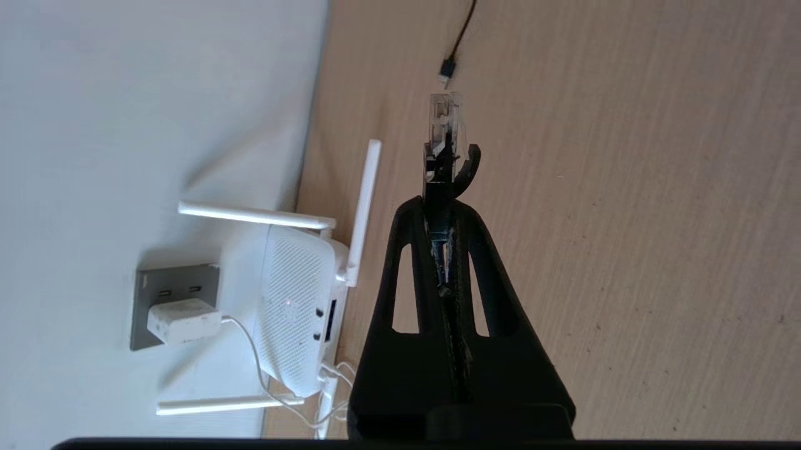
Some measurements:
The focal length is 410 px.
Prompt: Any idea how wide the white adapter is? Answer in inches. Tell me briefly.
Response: Around 2 inches across.

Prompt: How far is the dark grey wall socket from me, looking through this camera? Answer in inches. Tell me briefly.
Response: Looks like 17 inches.

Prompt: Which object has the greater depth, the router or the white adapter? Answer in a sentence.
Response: The router is farther.

